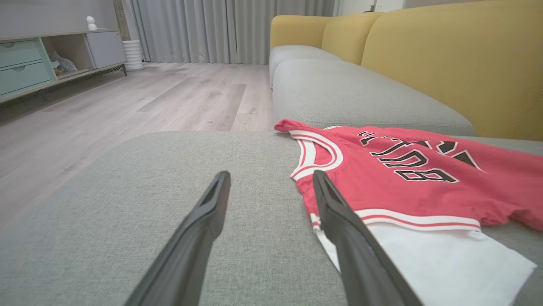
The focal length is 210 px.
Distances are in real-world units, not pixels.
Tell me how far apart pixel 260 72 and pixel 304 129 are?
8.614 ft

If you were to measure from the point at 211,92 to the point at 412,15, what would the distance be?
1.556 metres

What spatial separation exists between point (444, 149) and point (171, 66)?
3476mm

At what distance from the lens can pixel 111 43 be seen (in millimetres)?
2082

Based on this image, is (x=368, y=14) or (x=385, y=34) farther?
(x=368, y=14)

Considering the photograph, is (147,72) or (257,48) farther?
(257,48)

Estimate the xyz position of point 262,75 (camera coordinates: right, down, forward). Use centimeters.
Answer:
(-11.1, -108.8, 259.2)

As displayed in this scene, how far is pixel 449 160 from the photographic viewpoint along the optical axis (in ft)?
0.854

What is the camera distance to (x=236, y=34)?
310.4 cm

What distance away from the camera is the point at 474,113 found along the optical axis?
0.626 metres

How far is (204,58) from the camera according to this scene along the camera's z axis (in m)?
3.255

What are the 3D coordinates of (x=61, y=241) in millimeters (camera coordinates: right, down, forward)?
(-205, 77, 191)

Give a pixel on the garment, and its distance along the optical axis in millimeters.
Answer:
[403,179], 255 millimeters

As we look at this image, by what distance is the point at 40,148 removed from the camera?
1.021 m

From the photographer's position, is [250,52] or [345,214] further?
[250,52]

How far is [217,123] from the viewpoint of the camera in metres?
1.331

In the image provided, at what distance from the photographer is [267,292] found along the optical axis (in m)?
0.152

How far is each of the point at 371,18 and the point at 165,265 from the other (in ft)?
5.835
